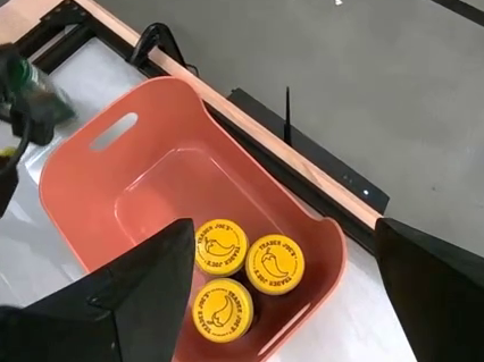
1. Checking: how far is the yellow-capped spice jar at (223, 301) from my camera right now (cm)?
30.1cm
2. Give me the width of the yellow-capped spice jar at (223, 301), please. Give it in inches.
2.0in
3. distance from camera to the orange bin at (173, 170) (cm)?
47.3cm
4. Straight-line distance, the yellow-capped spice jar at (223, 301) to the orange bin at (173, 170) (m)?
0.217m
